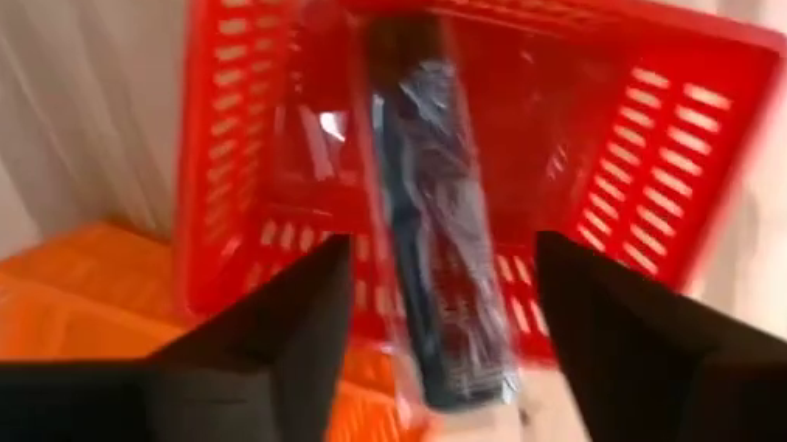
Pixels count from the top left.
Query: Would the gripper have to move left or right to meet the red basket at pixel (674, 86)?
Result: Right
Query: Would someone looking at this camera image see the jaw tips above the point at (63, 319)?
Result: Yes
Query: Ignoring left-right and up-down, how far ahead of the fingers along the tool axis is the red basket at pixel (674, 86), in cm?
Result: Around 6.4 cm
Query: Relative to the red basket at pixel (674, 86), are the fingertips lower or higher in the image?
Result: Lower
